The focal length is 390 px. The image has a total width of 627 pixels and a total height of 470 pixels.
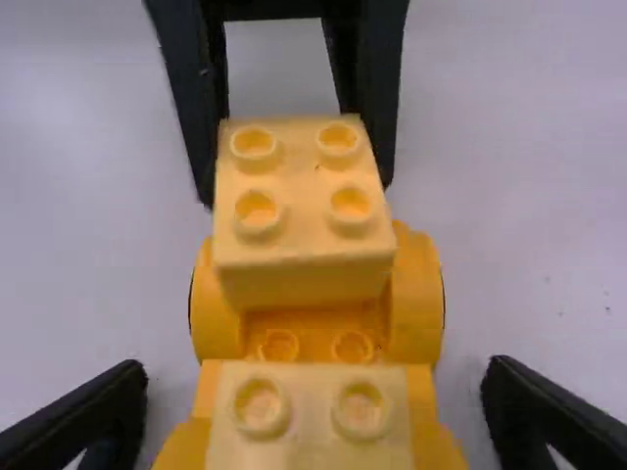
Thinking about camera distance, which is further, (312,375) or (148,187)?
(148,187)

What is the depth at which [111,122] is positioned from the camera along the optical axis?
6.71 inches

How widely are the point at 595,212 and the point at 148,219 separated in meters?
0.157

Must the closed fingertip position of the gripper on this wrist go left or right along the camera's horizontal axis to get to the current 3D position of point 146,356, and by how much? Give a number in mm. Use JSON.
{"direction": "left", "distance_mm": 48}

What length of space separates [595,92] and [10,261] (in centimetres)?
24.5

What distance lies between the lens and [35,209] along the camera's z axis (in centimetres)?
14.2

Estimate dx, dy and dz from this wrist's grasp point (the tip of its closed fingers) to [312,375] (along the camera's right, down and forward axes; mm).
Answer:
(-1, -13, -33)

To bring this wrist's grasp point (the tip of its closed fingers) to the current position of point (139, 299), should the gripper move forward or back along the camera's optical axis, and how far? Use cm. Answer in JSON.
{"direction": "forward", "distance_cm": 2.4}

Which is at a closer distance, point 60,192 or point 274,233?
point 274,233

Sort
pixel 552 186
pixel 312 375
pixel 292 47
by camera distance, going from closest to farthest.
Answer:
pixel 312 375 < pixel 552 186 < pixel 292 47

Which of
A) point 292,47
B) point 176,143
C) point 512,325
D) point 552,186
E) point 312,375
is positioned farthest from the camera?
point 292,47

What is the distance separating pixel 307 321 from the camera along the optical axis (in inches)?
3.14

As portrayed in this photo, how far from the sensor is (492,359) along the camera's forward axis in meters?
0.092

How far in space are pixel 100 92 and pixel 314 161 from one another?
0.161 metres

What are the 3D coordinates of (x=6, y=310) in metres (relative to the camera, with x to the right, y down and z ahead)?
(-0.096, 0.022, 0.118)

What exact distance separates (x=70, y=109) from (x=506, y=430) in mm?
210

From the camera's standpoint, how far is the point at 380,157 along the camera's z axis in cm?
8.0

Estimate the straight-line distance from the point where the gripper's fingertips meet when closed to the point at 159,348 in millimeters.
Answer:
48

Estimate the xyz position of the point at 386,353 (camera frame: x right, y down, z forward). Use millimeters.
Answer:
(15, 23, 78)

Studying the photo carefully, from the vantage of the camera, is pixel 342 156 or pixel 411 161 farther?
pixel 411 161

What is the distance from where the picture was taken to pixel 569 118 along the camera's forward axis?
161 mm

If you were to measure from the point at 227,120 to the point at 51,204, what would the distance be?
0.102m

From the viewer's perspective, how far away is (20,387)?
104 mm

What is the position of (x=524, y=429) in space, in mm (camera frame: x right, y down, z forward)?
(45, 41, 82)

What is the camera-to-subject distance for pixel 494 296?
0.377ft

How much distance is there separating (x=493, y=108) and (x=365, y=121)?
114 millimetres

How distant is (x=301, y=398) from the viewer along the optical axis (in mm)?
59
